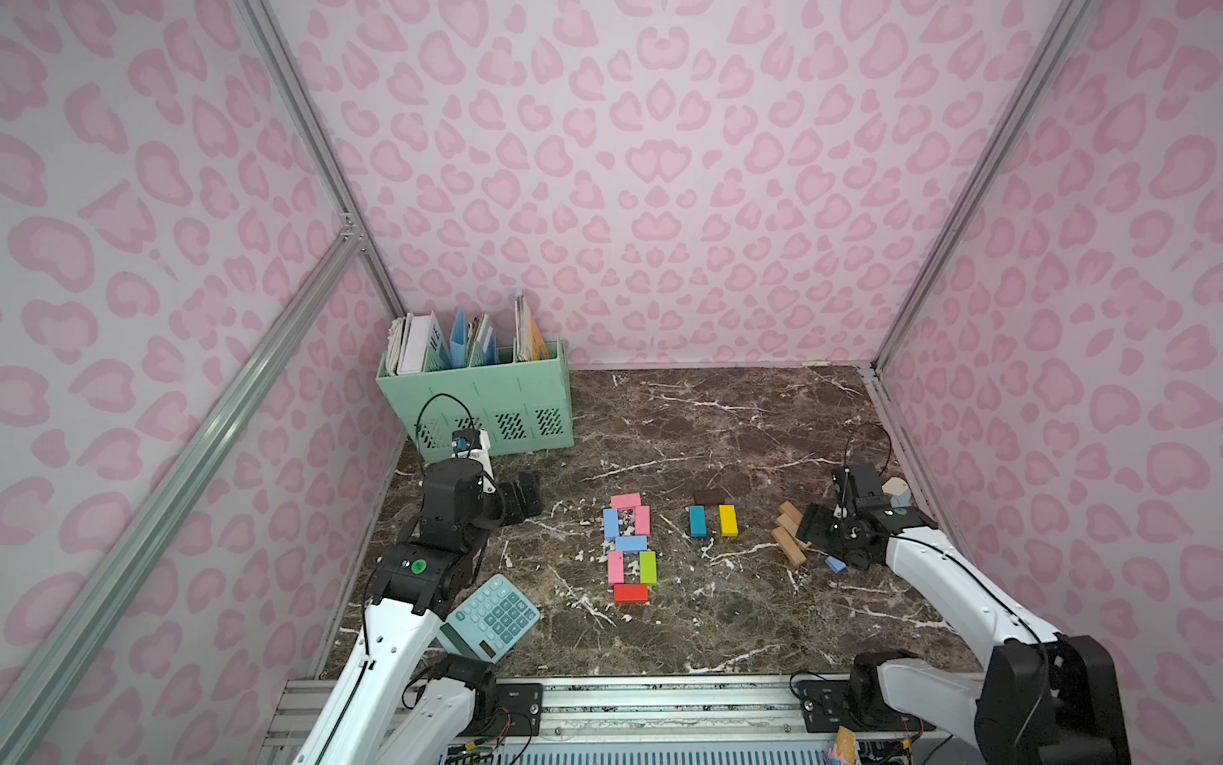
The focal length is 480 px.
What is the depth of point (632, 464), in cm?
105.1
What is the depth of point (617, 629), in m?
0.834
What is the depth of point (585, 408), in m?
1.158
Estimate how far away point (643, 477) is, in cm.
103.1
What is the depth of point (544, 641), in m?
0.820
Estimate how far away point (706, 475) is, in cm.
102.9
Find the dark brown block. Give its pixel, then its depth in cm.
(702, 496), 99.3 cm
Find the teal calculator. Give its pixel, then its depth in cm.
(490, 622), 82.0 cm
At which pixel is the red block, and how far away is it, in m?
(627, 593), 0.867 m
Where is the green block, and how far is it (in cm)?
(648, 561), 90.3 cm
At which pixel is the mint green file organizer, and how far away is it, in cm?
(523, 405), 95.4 cm
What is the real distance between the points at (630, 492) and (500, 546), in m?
0.279
